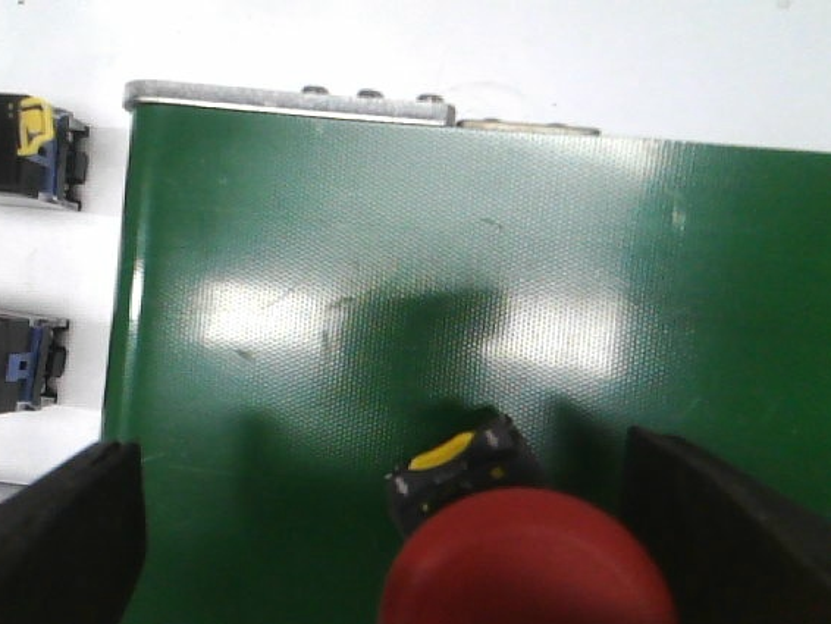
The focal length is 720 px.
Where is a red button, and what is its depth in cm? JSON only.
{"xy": [524, 601], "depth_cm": 8.7}
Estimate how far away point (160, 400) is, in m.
0.171
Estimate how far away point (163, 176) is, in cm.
17.1
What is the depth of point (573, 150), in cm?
16.3
